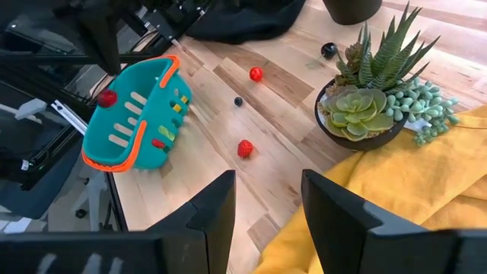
<question>If the camera photo were rotated 180 degrees, which side of the spiky plant at x=378, y=67 would the strawberry at x=245, y=148 appear on: right or left?
A: left
B: right</question>
<answer>B</answer>
<question>Suppose a cable pulls the spiky plant at x=378, y=67 and the strawberry at x=245, y=148 toward the lens at the same speed. Does the spiky plant at x=378, y=67 arrive first?
A: yes
B: no</question>
<answer>A</answer>
<question>The arm must reach the strawberry at x=245, y=148, starting from the spiky plant at x=378, y=67; which direction across the image is that, left or right?
A: left
B: right</question>
<answer>A</answer>
<question>If a robot cleared objects in order of distance from the camera, farthest first, would the strawberry at x=245, y=148 be cleared before the spiky plant at x=378, y=67?
A: yes
B: no</question>
<answer>A</answer>
